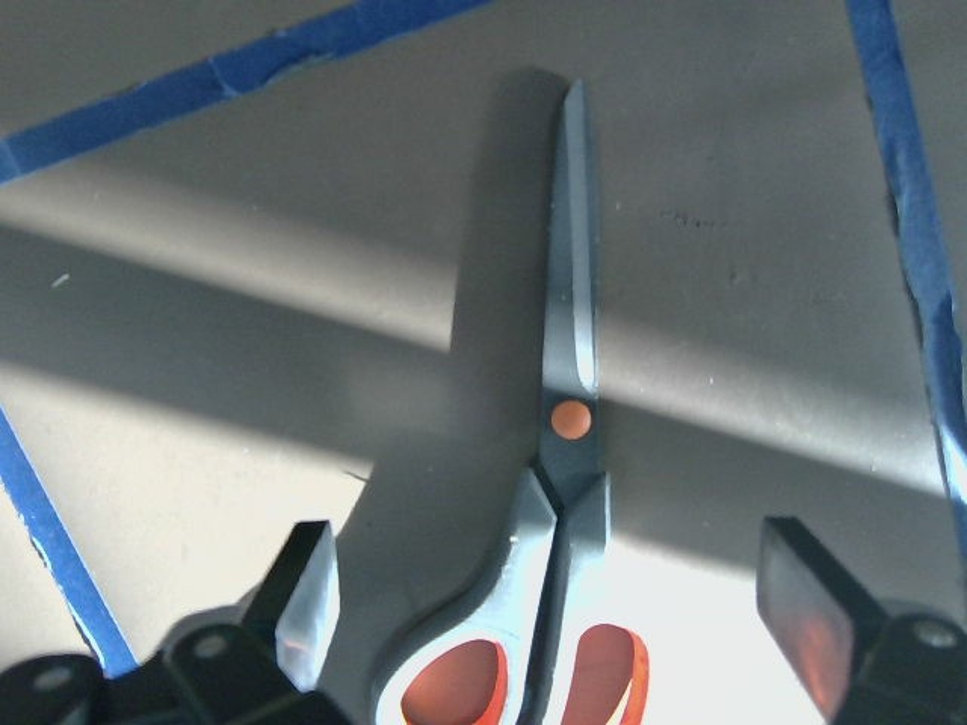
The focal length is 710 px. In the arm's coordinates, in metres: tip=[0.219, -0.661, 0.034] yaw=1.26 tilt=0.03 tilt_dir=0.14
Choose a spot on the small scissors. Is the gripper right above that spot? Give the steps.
Small scissors: pixel (568, 453)
Going straight down, the gripper lands at: (541, 494)
Offset right in the image ≈ 0.007 m
Offset up in the image ≈ 0.010 m
Image right, in the arm's axes = (cos(yaw), sin(yaw)) = (cos(1.26), sin(1.26)) = (0.306, 0.952)
Image up, in the arm's axes = (-sin(yaw), cos(yaw)) = (-0.952, 0.306)
Move = offset right · image right + offset up · image up = 0.007 · (0.306, 0.952) + 0.010 · (-0.952, 0.306) = (-0.007, 0.010) m
Target = tip + move = (0.219, -0.661) + (-0.007, 0.010) = (0.212, -0.651) m
Distance to move = √((-0.007)² + 0.010²) = 0.012 m
Lined up (within 0.02 m)? 0.012 < 0.02, so yes
